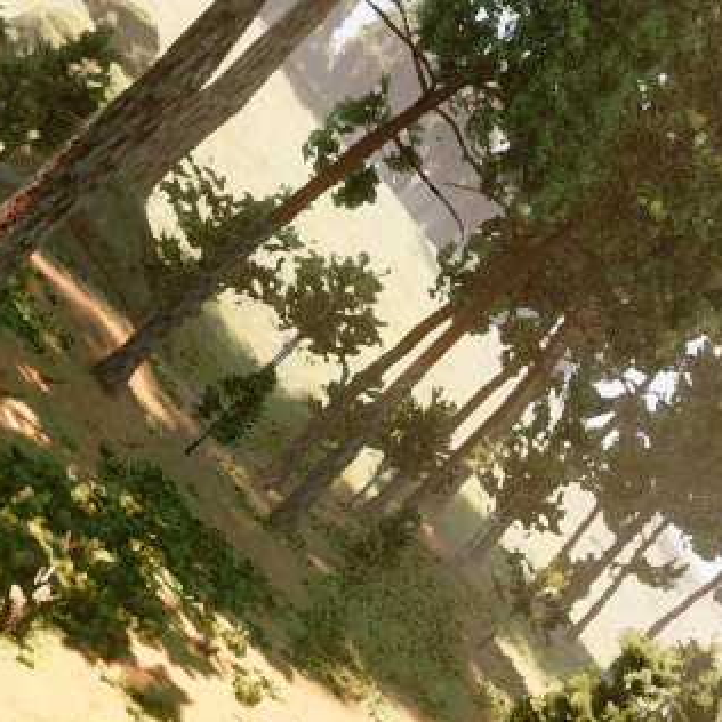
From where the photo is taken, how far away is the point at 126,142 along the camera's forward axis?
48.2 feet

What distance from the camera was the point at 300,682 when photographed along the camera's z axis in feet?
52.1

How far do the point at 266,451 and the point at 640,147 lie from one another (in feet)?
65.2

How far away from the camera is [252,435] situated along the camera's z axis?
3410 cm

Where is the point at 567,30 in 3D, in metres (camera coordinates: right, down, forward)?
(4.92, -7.62, 17.74)

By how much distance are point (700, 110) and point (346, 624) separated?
70.1ft

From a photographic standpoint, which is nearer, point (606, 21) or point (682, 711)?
point (606, 21)

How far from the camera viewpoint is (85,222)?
29.0m

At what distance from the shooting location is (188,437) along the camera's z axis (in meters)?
23.9

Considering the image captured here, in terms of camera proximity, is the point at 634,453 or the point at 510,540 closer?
the point at 634,453

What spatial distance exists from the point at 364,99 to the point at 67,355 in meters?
11.7

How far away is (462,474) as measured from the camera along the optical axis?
46.7 metres

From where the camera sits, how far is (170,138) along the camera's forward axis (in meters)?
32.4

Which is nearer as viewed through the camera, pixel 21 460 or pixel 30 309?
pixel 21 460

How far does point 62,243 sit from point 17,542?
66.5 ft

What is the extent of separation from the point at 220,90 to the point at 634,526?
3408 cm

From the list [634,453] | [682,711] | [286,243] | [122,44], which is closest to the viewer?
[682,711]

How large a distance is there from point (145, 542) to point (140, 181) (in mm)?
21464

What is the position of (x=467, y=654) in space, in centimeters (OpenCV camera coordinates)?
(462, 1275, 3008)

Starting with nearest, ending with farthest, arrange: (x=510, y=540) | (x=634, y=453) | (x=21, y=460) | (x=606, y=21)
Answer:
(x=21, y=460)
(x=606, y=21)
(x=634, y=453)
(x=510, y=540)

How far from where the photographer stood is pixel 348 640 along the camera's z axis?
22.8m

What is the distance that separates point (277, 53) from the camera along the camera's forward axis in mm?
33042

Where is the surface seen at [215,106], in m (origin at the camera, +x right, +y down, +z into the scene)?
(-5.93, -10.46, 32.67)
